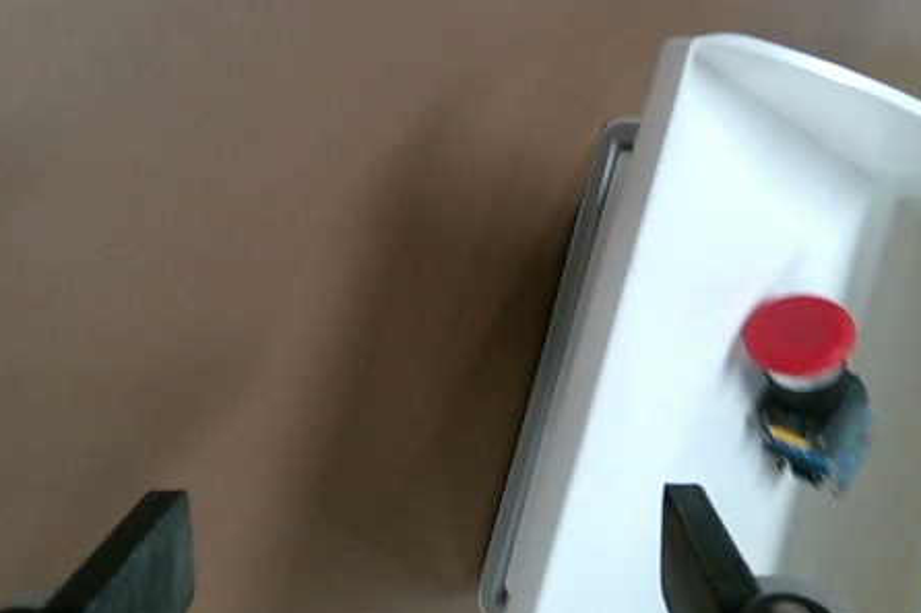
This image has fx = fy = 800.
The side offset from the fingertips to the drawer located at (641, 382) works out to 6.5cm to the right.
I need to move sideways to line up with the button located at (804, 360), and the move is 13.3cm to the right.
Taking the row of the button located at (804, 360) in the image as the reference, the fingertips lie below it.
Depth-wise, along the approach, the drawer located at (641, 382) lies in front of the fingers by 11.1cm.
